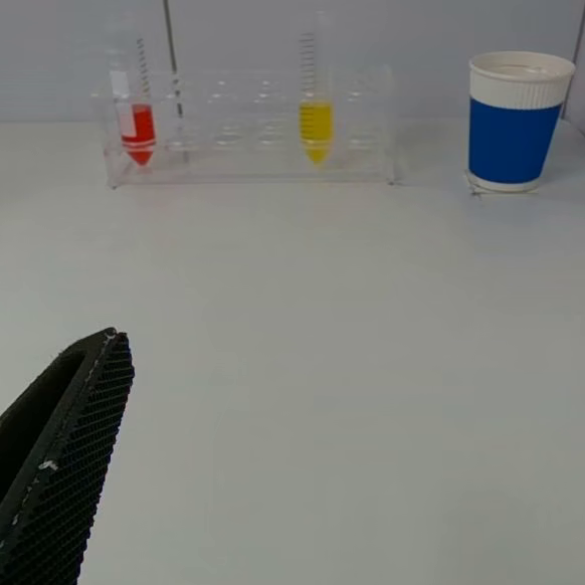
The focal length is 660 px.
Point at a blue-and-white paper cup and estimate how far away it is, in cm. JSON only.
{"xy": [517, 78], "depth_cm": 46.3}
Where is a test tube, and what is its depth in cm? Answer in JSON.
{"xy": [316, 73], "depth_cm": 65.2}
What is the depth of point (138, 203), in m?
0.515
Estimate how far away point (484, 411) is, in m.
0.323
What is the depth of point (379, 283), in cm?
41.9
